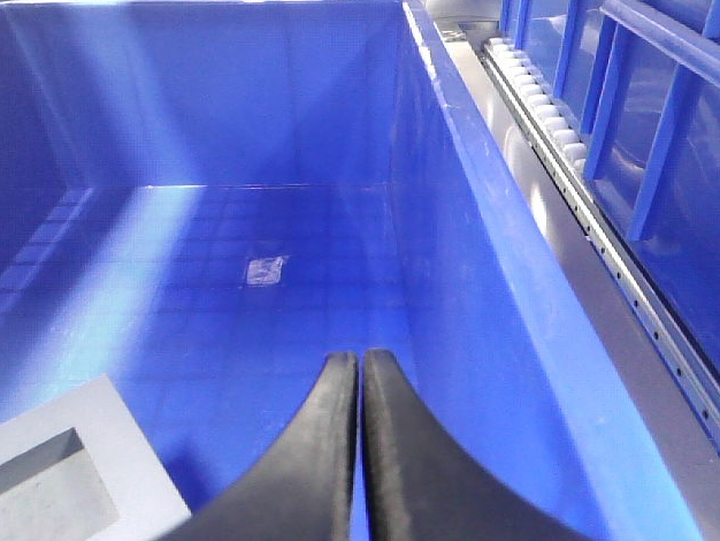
In camera coordinates, the spot at pixel (252, 478) has a depth of 0.074m.
The spot at pixel (159, 13) lies at roughly 0.460m from the camera.
Measured from the camera, the farther of the spot at pixel (384, 138) and the spot at pixel (671, 176) is the spot at pixel (384, 138).
From where the picture was taken, the spot at pixel (673, 170) is about 0.403m away.
